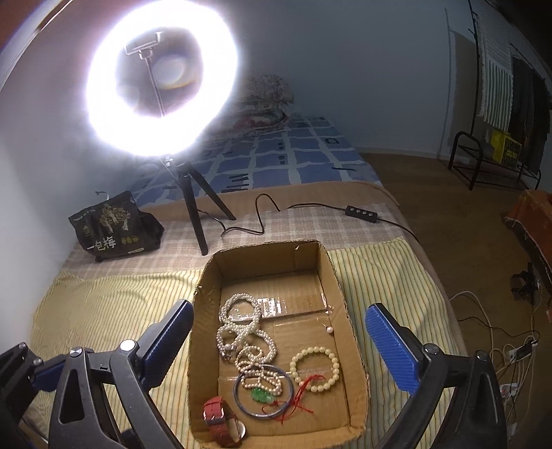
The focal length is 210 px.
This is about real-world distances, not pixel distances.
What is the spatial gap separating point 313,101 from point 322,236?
1332 mm

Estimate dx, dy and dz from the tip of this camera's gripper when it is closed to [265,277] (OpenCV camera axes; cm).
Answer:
(-2.1, 2.3, 20.5)

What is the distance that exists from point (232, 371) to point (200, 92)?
1.286 feet

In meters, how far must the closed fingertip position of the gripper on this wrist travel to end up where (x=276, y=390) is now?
0.157

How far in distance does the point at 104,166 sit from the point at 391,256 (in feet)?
3.359

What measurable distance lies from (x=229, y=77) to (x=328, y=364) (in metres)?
0.409

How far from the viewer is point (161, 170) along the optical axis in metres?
0.864

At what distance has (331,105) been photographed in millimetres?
1293

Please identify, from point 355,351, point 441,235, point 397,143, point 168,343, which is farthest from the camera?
point 397,143

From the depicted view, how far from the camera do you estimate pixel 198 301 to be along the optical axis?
25.4cm

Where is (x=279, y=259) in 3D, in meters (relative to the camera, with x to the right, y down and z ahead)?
(0.002, 0.030, 0.322)

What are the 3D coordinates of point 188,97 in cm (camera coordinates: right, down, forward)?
(-13.5, -21.6, 24.9)

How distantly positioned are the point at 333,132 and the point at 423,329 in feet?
3.362

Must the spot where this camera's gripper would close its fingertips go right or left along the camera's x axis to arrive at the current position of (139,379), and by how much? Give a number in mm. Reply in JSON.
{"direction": "left", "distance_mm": 54}

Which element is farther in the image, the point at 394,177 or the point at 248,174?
the point at 394,177

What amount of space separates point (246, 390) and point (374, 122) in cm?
178.0

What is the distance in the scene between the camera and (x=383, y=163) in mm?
1384

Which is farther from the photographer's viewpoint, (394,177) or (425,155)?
(425,155)

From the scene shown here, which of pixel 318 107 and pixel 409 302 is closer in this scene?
pixel 409 302

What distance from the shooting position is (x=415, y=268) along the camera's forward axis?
307 mm

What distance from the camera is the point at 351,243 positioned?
1.243ft

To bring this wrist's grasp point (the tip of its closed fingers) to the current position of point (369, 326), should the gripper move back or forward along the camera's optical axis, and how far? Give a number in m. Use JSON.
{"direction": "back", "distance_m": 0.025}

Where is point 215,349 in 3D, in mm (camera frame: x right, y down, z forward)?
(-83, 145, 248)

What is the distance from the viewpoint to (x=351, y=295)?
0.971ft

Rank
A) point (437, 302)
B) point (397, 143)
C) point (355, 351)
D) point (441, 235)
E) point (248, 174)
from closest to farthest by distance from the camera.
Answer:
point (355, 351) → point (437, 302) → point (248, 174) → point (441, 235) → point (397, 143)

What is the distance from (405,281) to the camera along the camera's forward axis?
295 millimetres

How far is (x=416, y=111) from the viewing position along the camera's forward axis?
4.020 feet
